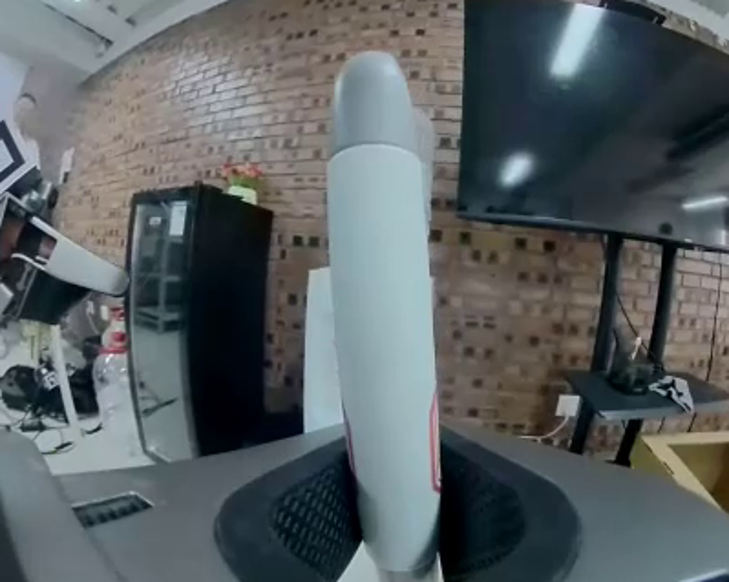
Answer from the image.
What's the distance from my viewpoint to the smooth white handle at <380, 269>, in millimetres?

69 millimetres

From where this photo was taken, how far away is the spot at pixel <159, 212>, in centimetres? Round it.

83 centimetres

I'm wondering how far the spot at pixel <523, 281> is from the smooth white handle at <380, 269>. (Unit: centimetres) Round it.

104 centimetres

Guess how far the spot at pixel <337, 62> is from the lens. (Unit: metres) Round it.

1.05 metres

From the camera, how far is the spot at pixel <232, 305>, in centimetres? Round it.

101 centimetres

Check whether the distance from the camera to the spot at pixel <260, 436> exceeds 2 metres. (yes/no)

No

